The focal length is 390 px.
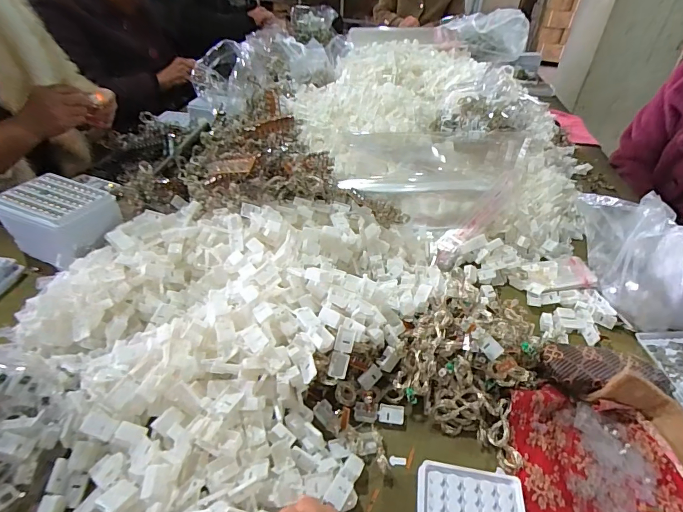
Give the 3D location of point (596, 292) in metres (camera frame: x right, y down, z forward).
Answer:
(0.396, 0.056, 0.581)

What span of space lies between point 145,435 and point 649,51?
2879mm

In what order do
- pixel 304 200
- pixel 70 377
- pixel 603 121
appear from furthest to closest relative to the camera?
pixel 603 121 → pixel 304 200 → pixel 70 377

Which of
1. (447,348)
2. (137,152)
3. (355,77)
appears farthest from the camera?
(355,77)

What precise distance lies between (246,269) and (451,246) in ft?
1.143

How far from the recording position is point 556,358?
1.476ft

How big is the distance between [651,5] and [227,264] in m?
2.646

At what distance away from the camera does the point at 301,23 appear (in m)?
1.888

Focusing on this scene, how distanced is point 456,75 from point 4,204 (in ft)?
3.533

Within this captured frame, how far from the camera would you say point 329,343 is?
0.416 m

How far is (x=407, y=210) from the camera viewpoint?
74.9 cm

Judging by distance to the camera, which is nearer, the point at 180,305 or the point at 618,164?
the point at 180,305

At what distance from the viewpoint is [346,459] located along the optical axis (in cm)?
39.4

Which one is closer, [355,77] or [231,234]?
[231,234]

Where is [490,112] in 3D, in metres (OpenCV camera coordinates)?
(0.340, -0.325, 0.865)

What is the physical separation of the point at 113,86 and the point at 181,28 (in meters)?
0.430

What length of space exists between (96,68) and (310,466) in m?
1.241

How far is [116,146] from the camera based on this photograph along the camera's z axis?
2.871ft

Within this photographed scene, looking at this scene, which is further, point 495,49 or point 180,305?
point 495,49

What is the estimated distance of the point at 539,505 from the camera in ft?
1.190

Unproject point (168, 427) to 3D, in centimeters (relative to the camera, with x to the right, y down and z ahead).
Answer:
(-16.3, 16.4, 38.3)

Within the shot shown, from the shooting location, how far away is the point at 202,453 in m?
0.377

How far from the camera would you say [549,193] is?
73.8cm
